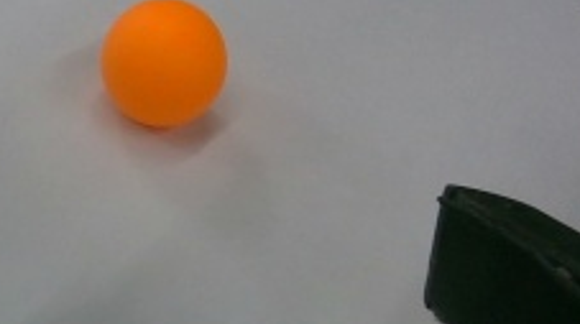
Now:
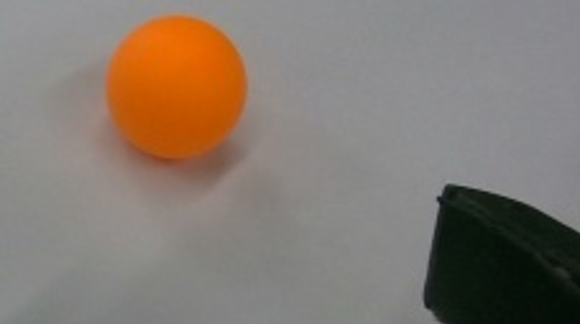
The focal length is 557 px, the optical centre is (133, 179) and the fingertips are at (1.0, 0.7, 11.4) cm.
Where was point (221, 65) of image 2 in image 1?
[204, 42]
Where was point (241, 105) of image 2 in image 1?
[222, 78]
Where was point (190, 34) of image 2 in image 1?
[177, 15]
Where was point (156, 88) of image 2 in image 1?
[147, 61]
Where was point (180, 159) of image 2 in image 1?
[169, 127]
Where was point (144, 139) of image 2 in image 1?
[136, 110]
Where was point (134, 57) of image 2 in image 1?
[125, 36]
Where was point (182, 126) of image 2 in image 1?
[170, 95]
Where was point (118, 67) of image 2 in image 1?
[112, 46]
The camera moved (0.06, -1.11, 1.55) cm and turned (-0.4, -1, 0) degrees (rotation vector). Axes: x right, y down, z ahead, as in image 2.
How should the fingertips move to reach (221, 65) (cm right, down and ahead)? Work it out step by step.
Match in image 1: (204, 42)
Lens distortion: small
With the camera's turn undone = (204, 42) rotated by (0.4, 1, 0) degrees = (214, 38)
Shift in y = 38 - 65 = -27 px
Pixels from centre = 38 - 179 = -141 px
Depth = (focal length * move down - pixels from centre * move ahead) / shift = (557 * (-1.11) - (-141) * 1.55) / (-27) = (-618.27 - (-218.55)) / (-27) = -399.72 / (-27) = 14.8 cm
Right of the camera = (x - centre x) * depth / focal length = (221 - 133) * 14.8 / 557 = 2.3 cm
Down from the camera = (y - centre y) * depth / focal length = (65 - 179) * 14.8 / 557 = -3.0 cm
Offset = (right, down, depth) - fingertips = (2.3, -3.0, 14.8) - (1.0, 0.7, 11.4) = (1.3, -3.7, 3.4) cm
Between the fingers? no
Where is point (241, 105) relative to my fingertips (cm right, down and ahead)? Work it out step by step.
Match in image 1: (222, 78)
Lens distortion: small
With the camera's turn undone = (222, 78) rotated by (0.4, 1, 0) degrees = (232, 74)
Shift in y = 74 - 105 = -31 px
Pixels from centre = 74 - 179 = -105 px
Depth = (focal length * move down - pixels from centre * move ahead) / shift = (557 * (-1.11) - (-105) * 1.55) / (-31) = (-618.27 - (-162.75)) / (-31) = -455.52 / (-31) = 14.7 cm
Right of the camera = (x - centre x) * depth / focal length = (241 - 133) * 14.7 / 557 = 2.9 cm
Down from the camera = (y - centre y) * depth / focal length = (105 - 179) * 14.7 / 557 = -2.0 cm
Offset = (right, down, depth) - fingertips = (2.9, -2.0, 14.7) - (1.0, 0.7, 11.4) = (1.9, -2.7, 3.3) cm
Between the fingers? no
